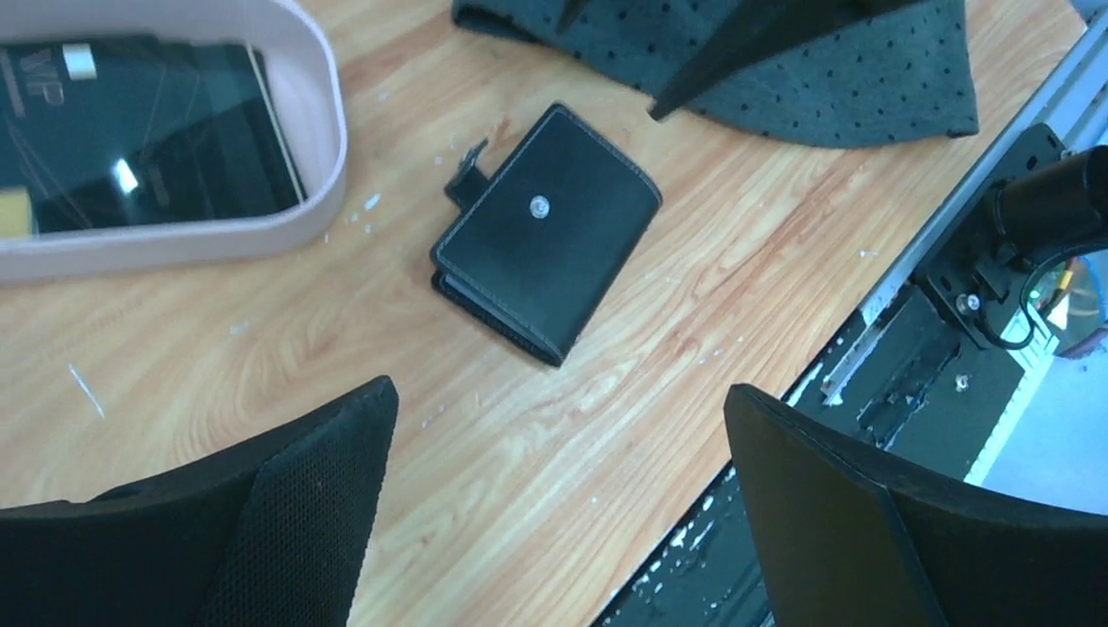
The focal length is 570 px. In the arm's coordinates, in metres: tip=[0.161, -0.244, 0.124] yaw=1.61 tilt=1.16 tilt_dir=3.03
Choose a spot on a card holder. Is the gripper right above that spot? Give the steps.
Card holder: pixel (532, 251)
Where the gripper would land: (484, 421)
Offset right in the image ≈ 0.014 m
Offset up in the image ≈ 0.075 m
Image right, in the arm's axes = (cos(yaw), sin(yaw)) = (cos(1.61), sin(1.61)) = (-0.039, 0.999)
Image up, in the arm's axes = (-sin(yaw), cos(yaw)) = (-0.999, -0.039)
Move = offset right × image right + offset up × image up = 0.014 × (-0.039, 0.999) + 0.075 × (-0.999, -0.039) = (-0.075, 0.011) m
Target = tip + move = (0.161, -0.244) + (-0.075, 0.011) = (0.086, -0.233) m
Length of the move = √((-0.075)² + 0.011²) = 0.076 m
Lined up (within 0.02 m)? 0.076 ≥ 0.02, so no
